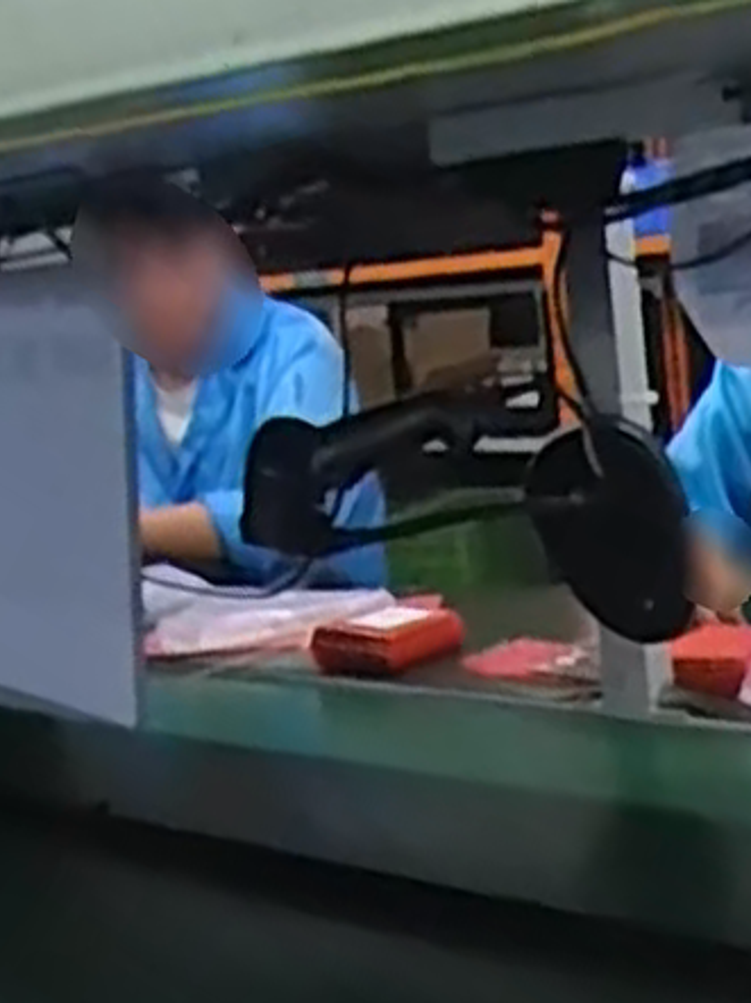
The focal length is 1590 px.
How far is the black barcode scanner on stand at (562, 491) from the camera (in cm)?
111.1
